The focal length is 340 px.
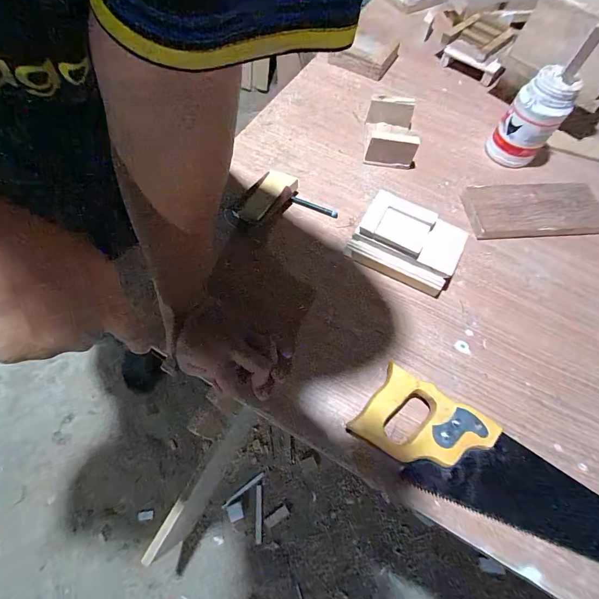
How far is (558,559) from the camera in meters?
0.348

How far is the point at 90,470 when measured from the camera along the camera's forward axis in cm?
100.7

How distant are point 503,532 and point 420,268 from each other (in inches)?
11.95

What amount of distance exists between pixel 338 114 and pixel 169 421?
0.972 metres

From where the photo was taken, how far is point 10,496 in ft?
3.145

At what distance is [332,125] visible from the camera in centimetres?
63.1

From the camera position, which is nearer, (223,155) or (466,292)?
(223,155)

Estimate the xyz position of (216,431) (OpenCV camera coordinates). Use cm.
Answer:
(-25.9, 40.9, 105.8)

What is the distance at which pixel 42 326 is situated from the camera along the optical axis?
207 mm

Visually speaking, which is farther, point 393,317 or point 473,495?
point 393,317

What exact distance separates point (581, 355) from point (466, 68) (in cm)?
58.5

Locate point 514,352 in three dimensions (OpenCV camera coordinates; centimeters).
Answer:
(28.1, 7.0, 45.2)

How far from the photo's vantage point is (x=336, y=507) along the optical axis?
984 millimetres

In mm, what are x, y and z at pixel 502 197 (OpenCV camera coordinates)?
(312, -158, 532)

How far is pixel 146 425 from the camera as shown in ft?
3.499

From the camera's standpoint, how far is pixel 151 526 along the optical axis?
952mm

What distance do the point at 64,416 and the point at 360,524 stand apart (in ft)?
3.126

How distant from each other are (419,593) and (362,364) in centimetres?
88.0

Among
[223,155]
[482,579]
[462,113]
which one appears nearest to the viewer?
[223,155]

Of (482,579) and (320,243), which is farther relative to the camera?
(482,579)

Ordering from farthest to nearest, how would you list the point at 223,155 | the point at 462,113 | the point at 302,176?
the point at 462,113
the point at 302,176
the point at 223,155

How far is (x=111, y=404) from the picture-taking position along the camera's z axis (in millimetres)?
1084

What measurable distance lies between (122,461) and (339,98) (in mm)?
1131
